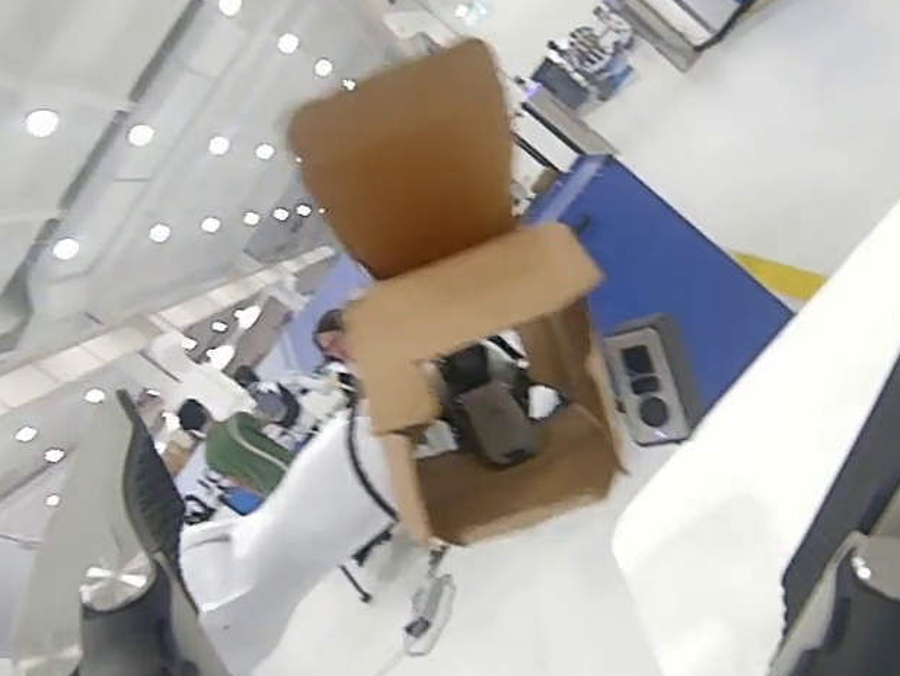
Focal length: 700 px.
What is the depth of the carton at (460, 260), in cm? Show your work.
Actual span: about 16.4 cm
Opposite edges: (404, 64), (535, 522)
Span in pixels = sqrt((535 - 404)^2 + (522 - 64)^2) = 476 px
Distance from the camera = focal length * actual span / span in pixels = 700 * 16.4 / 476 = 24.1 cm
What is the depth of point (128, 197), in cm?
604.9
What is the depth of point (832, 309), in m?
0.701
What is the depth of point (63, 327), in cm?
620.4
